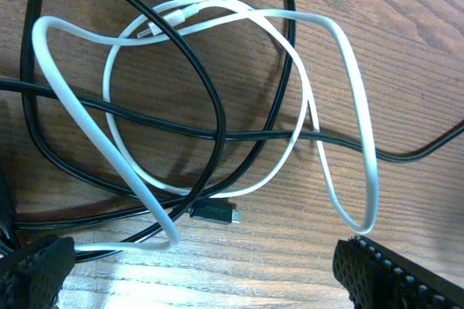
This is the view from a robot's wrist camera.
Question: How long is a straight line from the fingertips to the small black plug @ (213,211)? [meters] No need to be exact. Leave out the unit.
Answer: 0.05

